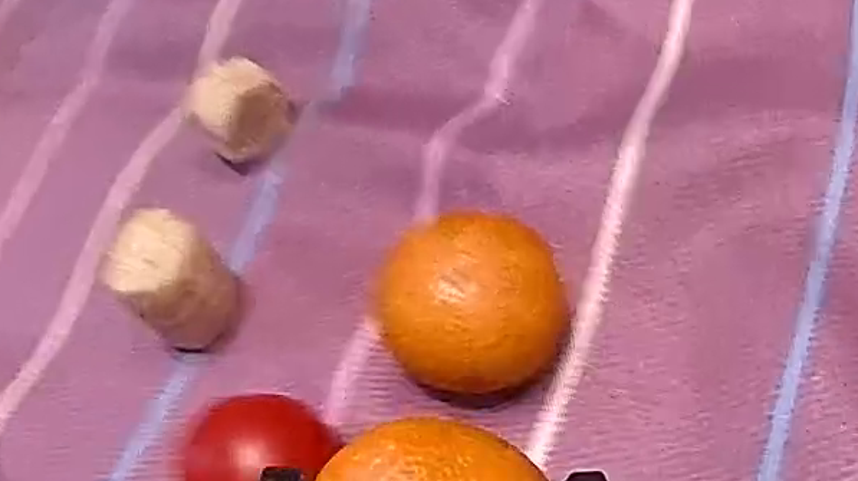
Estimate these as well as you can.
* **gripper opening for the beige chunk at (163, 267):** 2.2 centimetres.
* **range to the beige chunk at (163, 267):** 17.7 centimetres.
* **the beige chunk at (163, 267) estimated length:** 3.3 centimetres.
